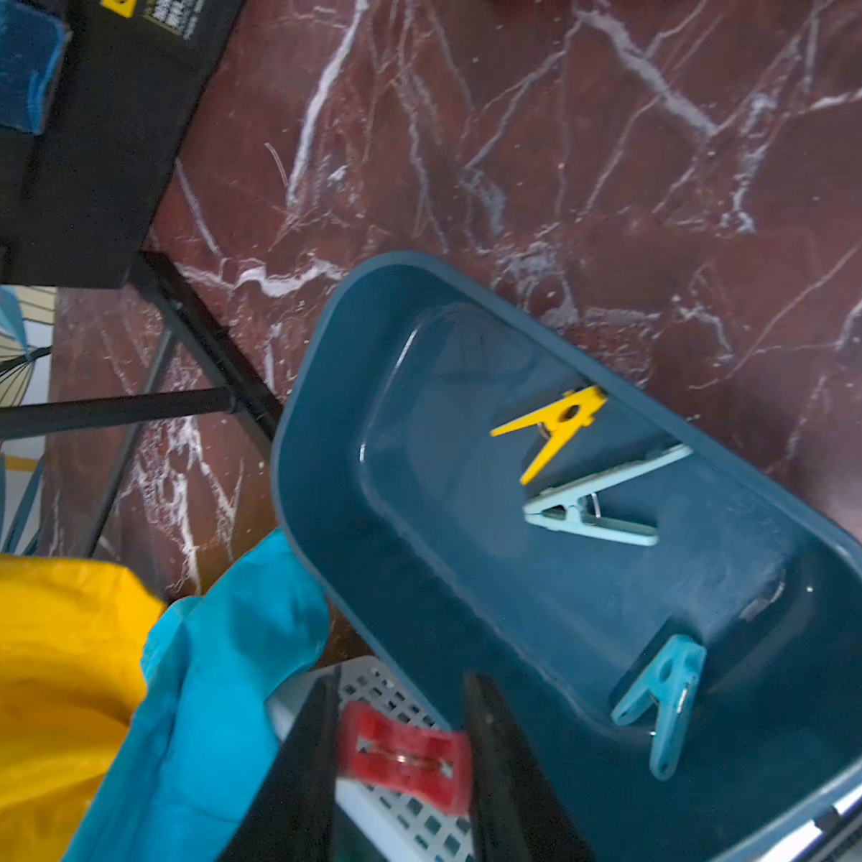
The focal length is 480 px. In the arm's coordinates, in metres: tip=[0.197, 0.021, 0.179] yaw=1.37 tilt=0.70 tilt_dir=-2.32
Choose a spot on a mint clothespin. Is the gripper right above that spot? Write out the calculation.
Mint clothespin: pixel (572, 499)
Where the gripper would land: (608, 502)
Error right in the picture: about -0.014 m
Error up in the picture: about 0.002 m
Picture right, in the arm's axes = (cos(yaw), sin(yaw)) = (cos(1.37), sin(1.37)) = (0.199, 0.980)
Picture up, in the arm's axes = (-sin(yaw), cos(yaw)) = (-0.980, 0.199)
Move = error right * picture right + error up * picture up = -0.014 * (0.199, 0.980) + 0.002 * (-0.980, 0.199) = (-0.005, -0.013) m
Target = tip + move = (0.197, 0.021) + (-0.005, -0.013) = (0.192, 0.008) m
Distance to move = sqrt((-0.005)^2 + (-0.013)^2) = 0.014 m
Lined up (within 0.02 m)? 0.014 < 0.02, so yes
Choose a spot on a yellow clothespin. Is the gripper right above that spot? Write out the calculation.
Yellow clothespin: pixel (552, 429)
Where the gripper would land: (608, 502)
Error right in the picture: about -0.025 m
Error up in the picture: about 0.032 m
Picture right, in the arm's axes = (cos(yaw), sin(yaw)) = (cos(1.37), sin(1.37)) = (0.199, 0.980)
Picture up, in the arm's axes = (-sin(yaw), cos(yaw)) = (-0.980, 0.199)
Move = error right * picture right + error up * picture up = -0.025 * (0.199, 0.980) + 0.032 * (-0.980, 0.199) = (-0.036, -0.018) m
Target = tip + move = (0.197, 0.021) + (-0.036, -0.018) = (0.161, 0.003) m
Distance to move = sqrt((-0.036)^2 + (-0.018)^2) = 0.040 m
Lined up (within 0.02 m)? 0.040 >= 0.02, so no
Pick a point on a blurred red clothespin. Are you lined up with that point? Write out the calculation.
Blurred red clothespin: pixel (407, 758)
Where the gripper would land: (608, 502)
Error right in the picture: about -0.003 m
Error up in the picture: about -0.018 m
Picture right, in the arm's axes = (cos(yaw), sin(yaw)) = (cos(1.37), sin(1.37)) = (0.199, 0.980)
Picture up, in the arm's axes = (-sin(yaw), cos(yaw)) = (-0.980, 0.199)
Move = error right * picture right + error up * picture up = -0.003 * (0.199, 0.980) + (-0.018) * (-0.980, 0.199) = (0.017, -0.007) m
Target = tip + move = (0.197, 0.021) + (0.017, -0.007) = (0.214, 0.014) m
Distance to move = sqrt(0.017^2 + (-0.007)^2) = 0.018 m
Lined up (within 0.02 m)? 0.018 < 0.02, so yes
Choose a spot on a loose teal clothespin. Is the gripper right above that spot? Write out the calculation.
Loose teal clothespin: pixel (664, 700)
Where the gripper would land: (608, 502)
Error right in the picture: about 0.030 m
Error up in the picture: about -0.076 m
Picture right, in the arm's axes = (cos(yaw), sin(yaw)) = (cos(1.37), sin(1.37)) = (0.199, 0.980)
Picture up, in the arm's axes = (-sin(yaw), cos(yaw)) = (-0.980, 0.199)
Move = error right * picture right + error up * picture up = 0.030 * (0.199, 0.980) + (-0.076) * (-0.980, 0.199) = (0.080, 0.014) m
Target = tip + move = (0.197, 0.021) + (0.080, 0.014) = (0.277, 0.035) m
Distance to move = sqrt(0.080^2 + 0.014^2) = 0.081 m
Lined up (within 0.02 m)? 0.081 >= 0.02, so no
